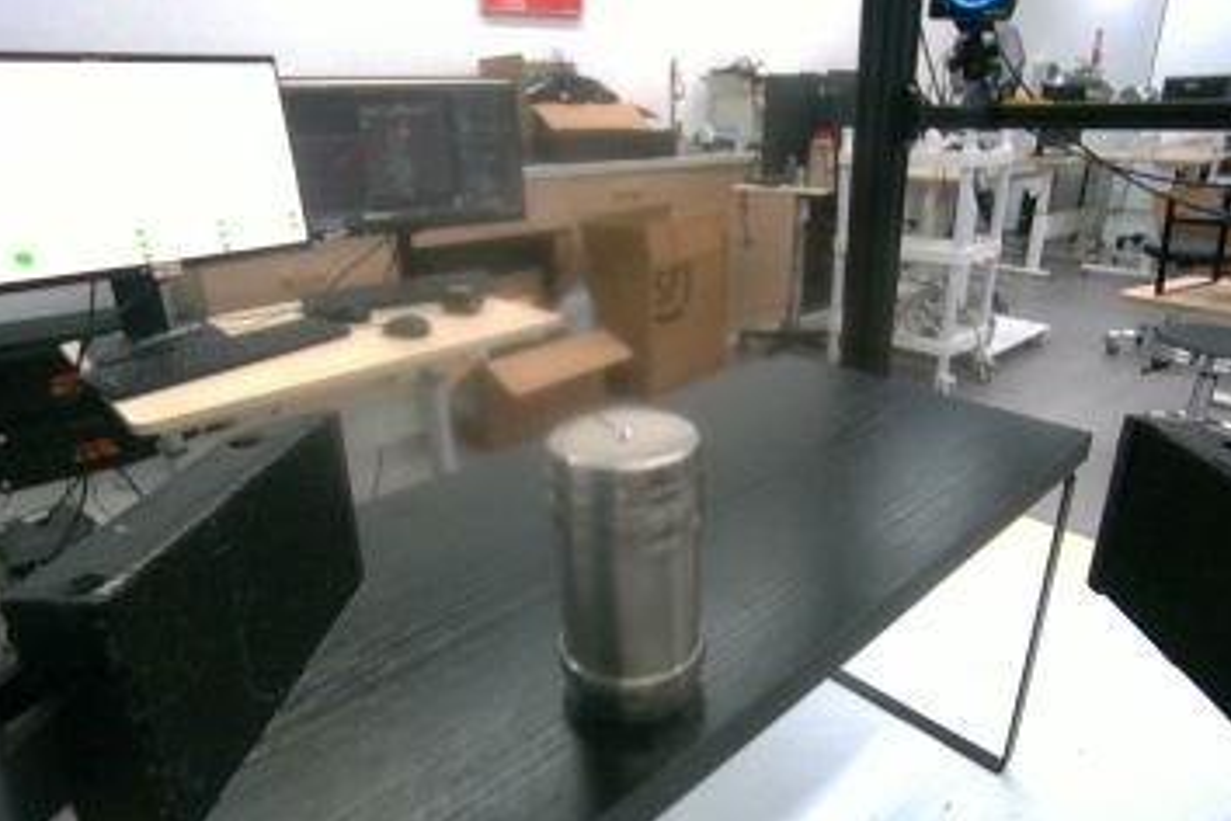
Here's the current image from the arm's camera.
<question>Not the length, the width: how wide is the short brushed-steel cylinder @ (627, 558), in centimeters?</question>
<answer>3.7 cm or so.</answer>
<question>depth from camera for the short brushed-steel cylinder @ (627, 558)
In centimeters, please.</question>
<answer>Somewhere near 19.0 cm.</answer>
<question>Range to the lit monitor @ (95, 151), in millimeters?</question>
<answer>The lit monitor @ (95, 151) sits about 1251 mm away.</answer>
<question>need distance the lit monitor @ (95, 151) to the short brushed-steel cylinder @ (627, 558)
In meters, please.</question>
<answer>Somewhere around 1.480 m.</answer>
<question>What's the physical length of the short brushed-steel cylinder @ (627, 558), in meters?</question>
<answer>I'd put the short brushed-steel cylinder @ (627, 558) at 0.087 m.</answer>
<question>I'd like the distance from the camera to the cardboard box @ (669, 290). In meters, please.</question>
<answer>2.757 m.</answer>
